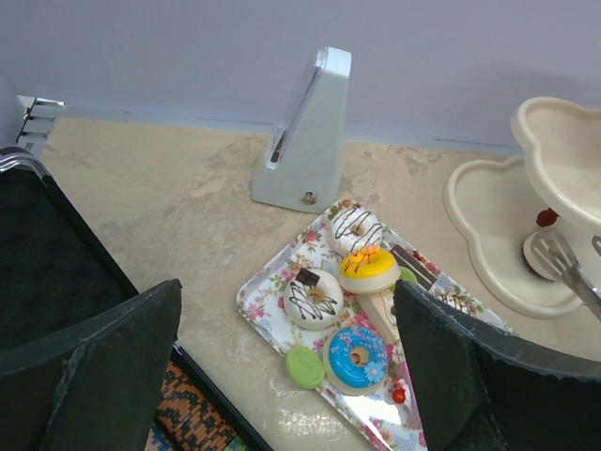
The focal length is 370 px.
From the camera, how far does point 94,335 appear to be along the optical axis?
3.48 inches

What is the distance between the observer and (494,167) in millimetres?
576

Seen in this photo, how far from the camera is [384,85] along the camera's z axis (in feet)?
1.743

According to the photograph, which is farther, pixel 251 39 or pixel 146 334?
pixel 251 39

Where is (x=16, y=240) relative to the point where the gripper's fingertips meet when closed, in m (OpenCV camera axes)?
(-0.176, -0.017, 0.081)

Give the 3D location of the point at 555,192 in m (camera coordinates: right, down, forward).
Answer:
(0.256, -0.037, 0.372)

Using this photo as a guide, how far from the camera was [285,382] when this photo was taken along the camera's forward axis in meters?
0.381

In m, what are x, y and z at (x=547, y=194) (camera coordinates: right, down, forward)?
(0.252, -0.036, 0.378)

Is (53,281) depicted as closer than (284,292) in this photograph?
Yes

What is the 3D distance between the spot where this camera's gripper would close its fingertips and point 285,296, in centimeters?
25.9

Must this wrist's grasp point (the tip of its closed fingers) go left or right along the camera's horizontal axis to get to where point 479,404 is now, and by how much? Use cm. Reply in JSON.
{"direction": "right", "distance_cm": 4.6}

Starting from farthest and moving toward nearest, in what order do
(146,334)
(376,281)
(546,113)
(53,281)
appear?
(546,113), (376,281), (53,281), (146,334)

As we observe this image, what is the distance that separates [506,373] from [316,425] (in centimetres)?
34.4

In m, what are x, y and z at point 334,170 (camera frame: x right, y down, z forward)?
(0.033, -0.067, 0.424)

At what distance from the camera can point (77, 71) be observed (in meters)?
0.496

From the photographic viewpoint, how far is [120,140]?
0.499 metres

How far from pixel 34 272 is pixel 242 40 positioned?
1.186ft

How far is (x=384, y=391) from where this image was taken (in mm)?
389

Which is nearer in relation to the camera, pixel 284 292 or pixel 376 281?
pixel 376 281

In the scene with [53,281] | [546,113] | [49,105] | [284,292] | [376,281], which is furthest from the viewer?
[49,105]

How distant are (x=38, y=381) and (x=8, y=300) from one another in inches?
9.19

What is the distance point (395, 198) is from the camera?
20.71 inches

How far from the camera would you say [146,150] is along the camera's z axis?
0.497m

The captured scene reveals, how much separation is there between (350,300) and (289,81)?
0.316m

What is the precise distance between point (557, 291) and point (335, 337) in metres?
0.323

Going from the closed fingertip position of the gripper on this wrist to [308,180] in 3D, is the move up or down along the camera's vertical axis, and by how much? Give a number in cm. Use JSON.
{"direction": "up", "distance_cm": 8.2}

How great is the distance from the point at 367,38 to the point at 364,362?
0.393 meters
